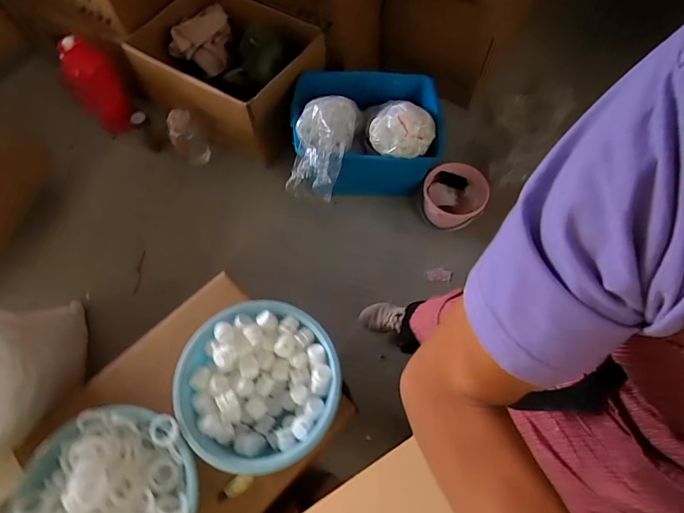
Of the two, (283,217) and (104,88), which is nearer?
(104,88)

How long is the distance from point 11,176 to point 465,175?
188.7 cm

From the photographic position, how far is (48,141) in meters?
1.995

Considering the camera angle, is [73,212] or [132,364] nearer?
[132,364]

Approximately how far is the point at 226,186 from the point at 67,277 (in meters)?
0.780

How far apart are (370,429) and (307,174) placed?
0.800 m

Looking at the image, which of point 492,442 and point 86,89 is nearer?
point 492,442

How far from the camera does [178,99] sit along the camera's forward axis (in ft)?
5.500

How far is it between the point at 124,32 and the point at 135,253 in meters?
0.931

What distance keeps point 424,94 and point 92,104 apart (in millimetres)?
1321

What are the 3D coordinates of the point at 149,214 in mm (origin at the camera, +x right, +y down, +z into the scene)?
(-880, -193, 1921)

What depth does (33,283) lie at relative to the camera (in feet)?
5.653

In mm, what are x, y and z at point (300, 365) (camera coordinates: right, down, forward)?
(-98, 256, 985)

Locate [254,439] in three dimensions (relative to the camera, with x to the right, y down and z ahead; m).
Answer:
(-0.199, 0.413, 0.950)

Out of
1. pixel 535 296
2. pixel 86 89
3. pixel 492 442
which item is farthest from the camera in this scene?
pixel 86 89

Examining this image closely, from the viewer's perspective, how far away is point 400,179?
1630mm

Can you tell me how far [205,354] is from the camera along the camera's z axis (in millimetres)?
982

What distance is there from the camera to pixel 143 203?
189.8 cm

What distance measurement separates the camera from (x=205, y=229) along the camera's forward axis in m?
2.039

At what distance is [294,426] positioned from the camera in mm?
931

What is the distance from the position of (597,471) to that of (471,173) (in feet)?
4.205

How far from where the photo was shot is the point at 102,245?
74.44 inches

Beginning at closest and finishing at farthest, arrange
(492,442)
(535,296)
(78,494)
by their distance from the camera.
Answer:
(535,296) < (492,442) < (78,494)
